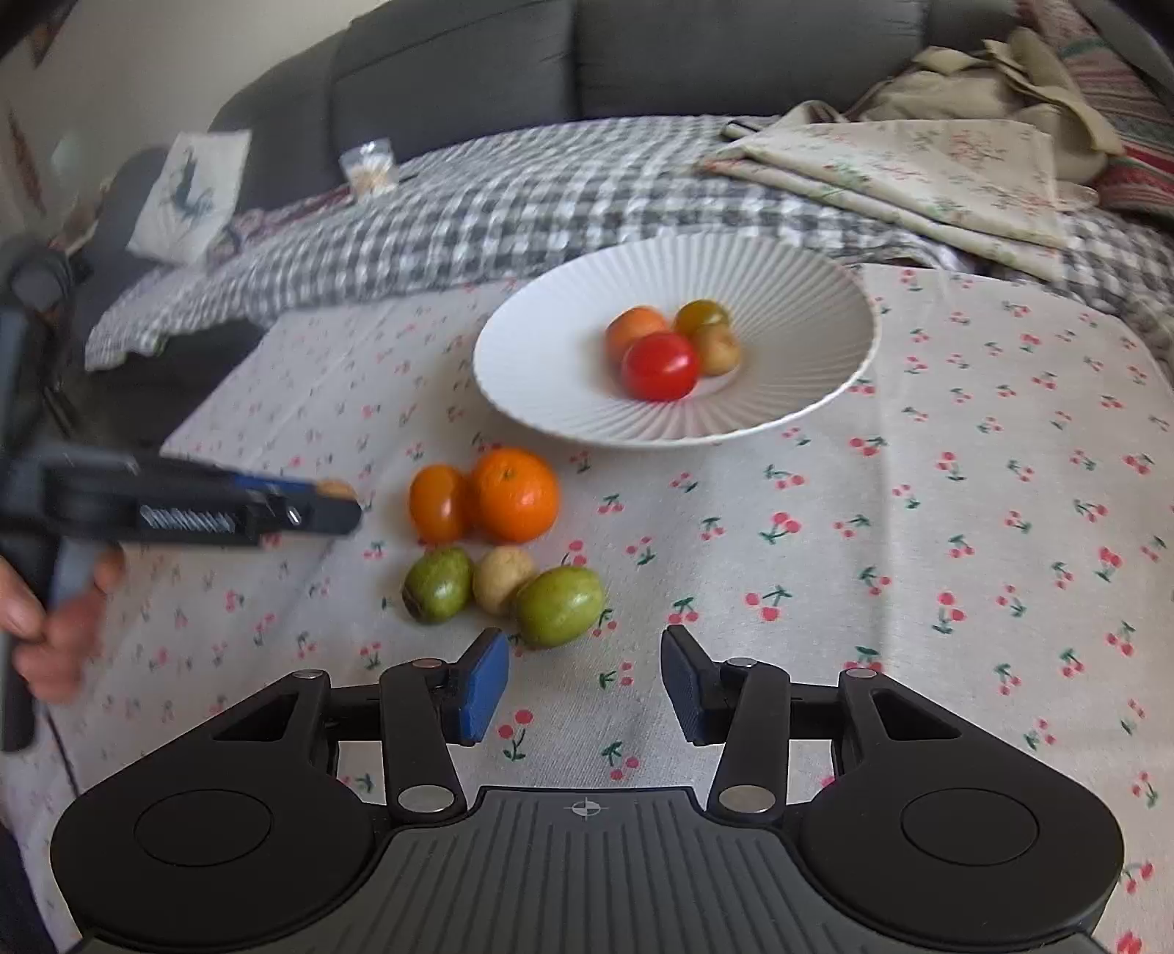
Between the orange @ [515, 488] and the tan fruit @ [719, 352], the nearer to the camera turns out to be the orange.
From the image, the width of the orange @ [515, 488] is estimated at 36mm.
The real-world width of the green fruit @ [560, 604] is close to 33mm.
